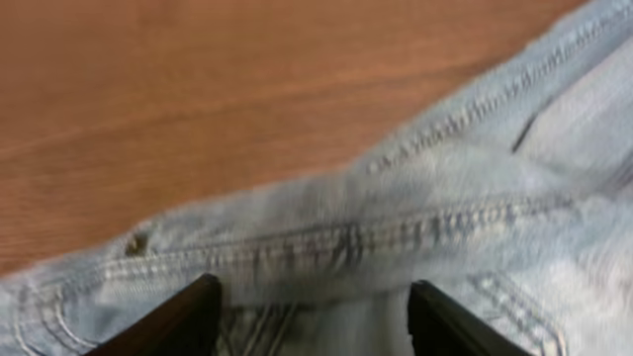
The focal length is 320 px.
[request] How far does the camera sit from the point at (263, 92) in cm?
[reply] 22.9 cm
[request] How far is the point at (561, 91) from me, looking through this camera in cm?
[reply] 20.4 cm
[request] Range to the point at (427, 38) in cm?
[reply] 22.7 cm
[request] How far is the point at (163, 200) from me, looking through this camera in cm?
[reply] 21.3 cm
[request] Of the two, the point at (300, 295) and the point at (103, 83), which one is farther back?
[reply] the point at (103, 83)
